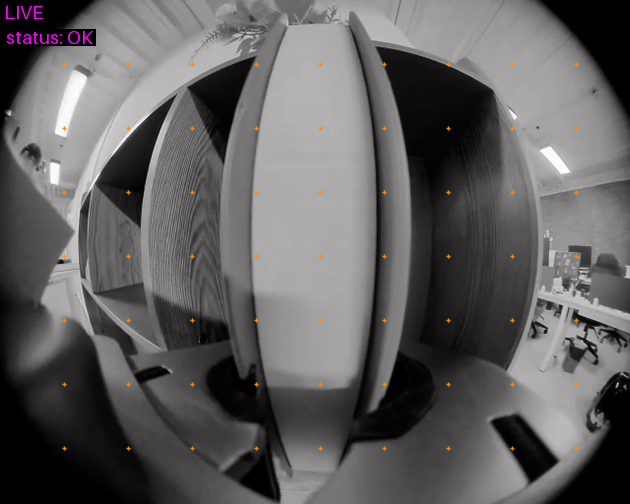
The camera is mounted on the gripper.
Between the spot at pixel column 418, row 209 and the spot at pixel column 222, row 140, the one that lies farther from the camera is the spot at pixel column 418, row 209.
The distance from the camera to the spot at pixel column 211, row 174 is 11.0cm.
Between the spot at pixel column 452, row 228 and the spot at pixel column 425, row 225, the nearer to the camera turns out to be the spot at pixel column 452, row 228.
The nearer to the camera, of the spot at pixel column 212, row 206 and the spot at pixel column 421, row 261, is the spot at pixel column 212, row 206.
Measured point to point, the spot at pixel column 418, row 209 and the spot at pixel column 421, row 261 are 6.9cm apart.
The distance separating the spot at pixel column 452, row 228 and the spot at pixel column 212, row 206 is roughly 24.8cm.
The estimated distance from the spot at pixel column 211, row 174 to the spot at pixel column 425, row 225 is 24.9cm.
